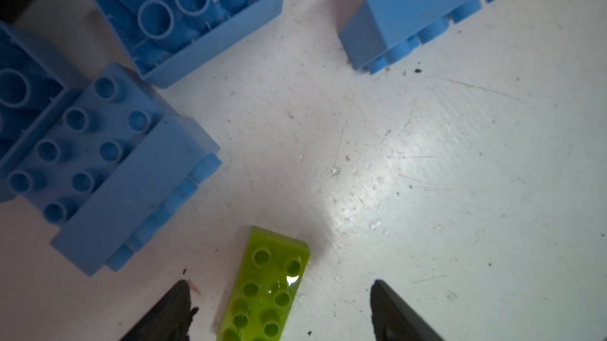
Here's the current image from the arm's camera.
From the camera's view, is the claim 'the hollow-up blue brick at x=14, y=83 is not right of the lime green brick at x=263, y=294' mistaken?
A. yes
B. no

B

If something were placed exactly halfway between the hollow-up blue brick at x=14, y=83 and the lime green brick at x=263, y=294, would it appear to the left of the hollow-up blue brick at x=14, y=83?
A. yes
B. no

B

